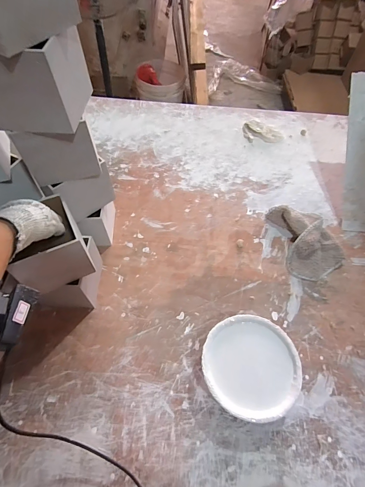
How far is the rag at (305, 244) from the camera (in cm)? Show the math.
Endpoints: (284, 204), (317, 281)
True size ≈ 20.8 cm
Apparent size = √((317 - 284)² + (281 - 204)²) = 84 px
Focal length ≈ 280 px
Depth = focal length × true size / apparent size = 280 × 20.8 / 84 = 69.3 cm
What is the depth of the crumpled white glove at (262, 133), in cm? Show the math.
Endpoints: (243, 134), (283, 135)
True size ≈ 13.2 cm
Apparent size = √((283 - 243)² + (135 - 134)²) = 40 px
Depth = focal length × true size / apparent size = 280 × 13.2 / 40 = 92.4 cm
